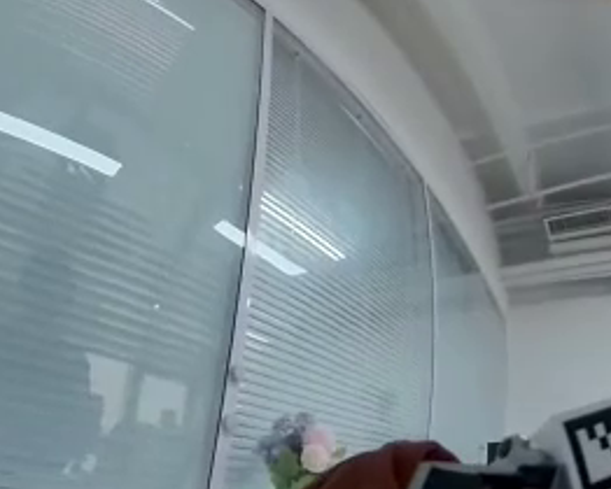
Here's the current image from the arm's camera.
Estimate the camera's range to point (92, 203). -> Estimated at 52 centimetres.
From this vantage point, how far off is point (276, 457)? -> Somewhere near 54 centimetres.
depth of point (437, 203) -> Its depth is about 229 centimetres.
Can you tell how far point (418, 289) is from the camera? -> The camera is 162 centimetres from point (418, 289).
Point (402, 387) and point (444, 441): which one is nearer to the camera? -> It's point (402, 387).
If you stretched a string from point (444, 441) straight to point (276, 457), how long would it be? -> Best guess: 142 centimetres.
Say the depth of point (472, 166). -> It's 389 centimetres away.
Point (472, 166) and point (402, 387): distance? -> Around 323 centimetres.
